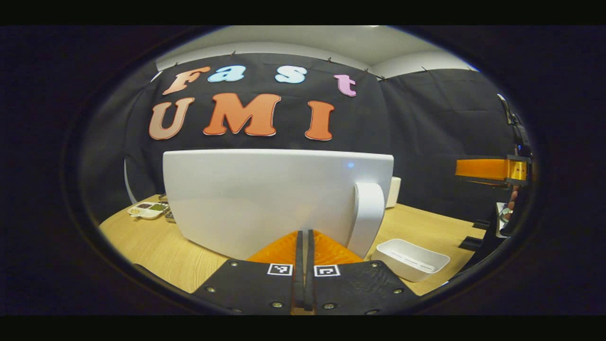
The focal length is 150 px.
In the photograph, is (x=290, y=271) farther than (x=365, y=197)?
No

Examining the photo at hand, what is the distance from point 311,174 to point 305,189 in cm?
1.6

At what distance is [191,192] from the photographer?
0.146 metres

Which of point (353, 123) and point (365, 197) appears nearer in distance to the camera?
point (365, 197)

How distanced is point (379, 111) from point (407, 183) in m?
0.527

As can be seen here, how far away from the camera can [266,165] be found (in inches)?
5.13

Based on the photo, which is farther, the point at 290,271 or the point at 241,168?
the point at 241,168

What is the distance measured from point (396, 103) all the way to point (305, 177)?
1.076 m

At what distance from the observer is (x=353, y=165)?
0.127 meters

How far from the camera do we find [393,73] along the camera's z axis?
0.849 metres

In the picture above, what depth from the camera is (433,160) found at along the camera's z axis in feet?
2.495

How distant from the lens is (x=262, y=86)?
0.722 metres

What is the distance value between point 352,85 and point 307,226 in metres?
1.016

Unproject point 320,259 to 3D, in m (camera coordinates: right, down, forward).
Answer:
(0.011, 0.066, 0.086)

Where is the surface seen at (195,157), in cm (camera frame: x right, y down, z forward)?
(-11.9, -1.9, 13.4)

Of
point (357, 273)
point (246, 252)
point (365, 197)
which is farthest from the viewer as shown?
point (246, 252)

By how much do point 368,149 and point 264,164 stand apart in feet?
2.453

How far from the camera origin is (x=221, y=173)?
0.136 meters

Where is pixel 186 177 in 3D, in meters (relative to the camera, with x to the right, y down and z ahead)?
(-0.142, 0.005, 0.142)

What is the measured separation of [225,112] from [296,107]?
0.385 meters

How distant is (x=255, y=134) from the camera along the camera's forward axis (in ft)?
2.359

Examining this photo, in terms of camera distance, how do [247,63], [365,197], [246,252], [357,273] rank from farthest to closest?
[247,63] → [246,252] → [365,197] → [357,273]

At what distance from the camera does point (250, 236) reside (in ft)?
0.501
